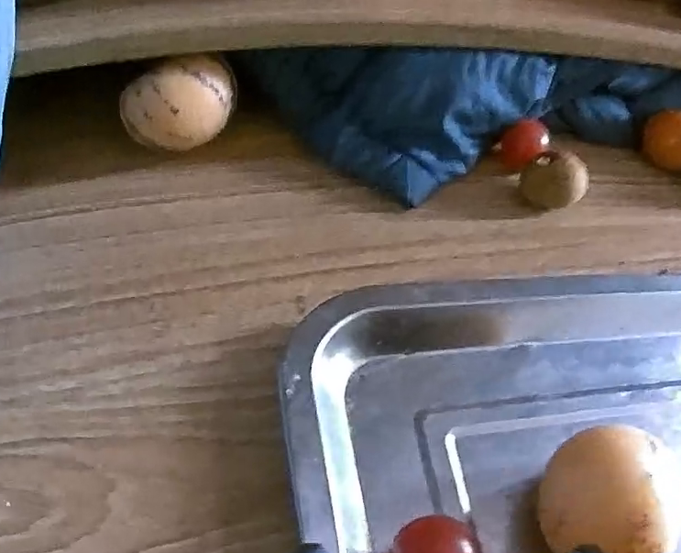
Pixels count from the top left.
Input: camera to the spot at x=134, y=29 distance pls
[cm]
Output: approx. 25.6 cm
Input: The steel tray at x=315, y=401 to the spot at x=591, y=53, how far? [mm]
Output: approx. 209 mm
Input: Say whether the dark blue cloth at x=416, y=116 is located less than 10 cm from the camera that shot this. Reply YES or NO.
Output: NO
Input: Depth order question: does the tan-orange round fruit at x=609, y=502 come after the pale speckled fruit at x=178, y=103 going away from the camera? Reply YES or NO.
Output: NO
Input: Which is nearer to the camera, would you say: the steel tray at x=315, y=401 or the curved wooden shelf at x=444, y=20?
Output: the steel tray
